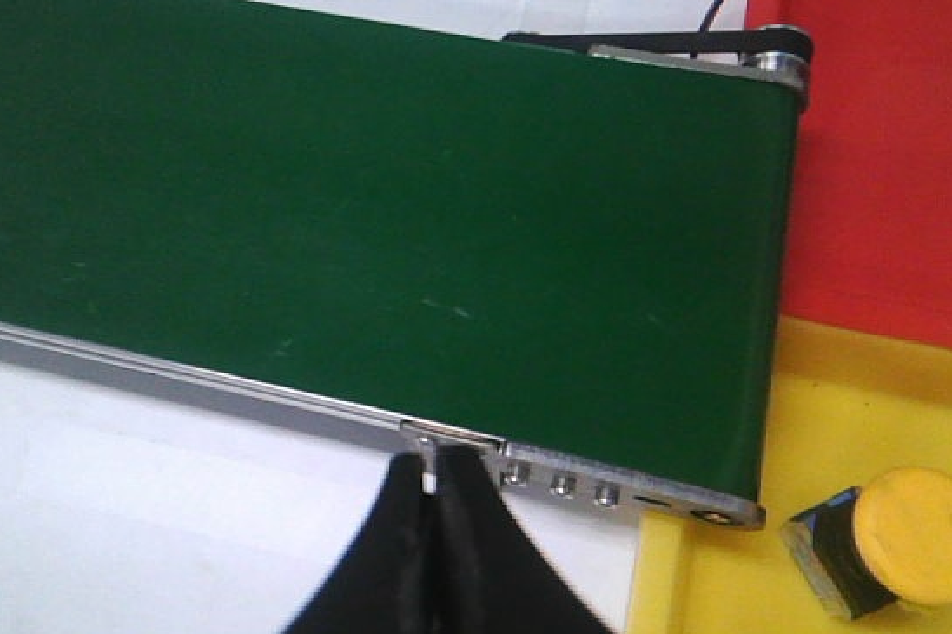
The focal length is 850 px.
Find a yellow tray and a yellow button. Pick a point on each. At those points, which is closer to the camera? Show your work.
Yellow tray: pixel (728, 617), depth ≈ 30.7 cm
Yellow button: pixel (921, 523), depth ≈ 24.4 cm
Compare the depths: 24.4 < 30.7
Closer: yellow button
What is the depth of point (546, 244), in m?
0.292
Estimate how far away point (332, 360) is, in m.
0.281
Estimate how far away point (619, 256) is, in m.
0.289
